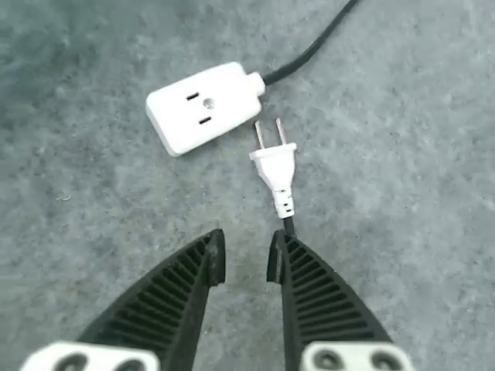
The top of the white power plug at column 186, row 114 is 2.0 centimetres above the table.
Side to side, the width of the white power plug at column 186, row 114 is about 3.0 centimetres.
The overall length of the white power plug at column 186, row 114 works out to 5.8 centimetres.
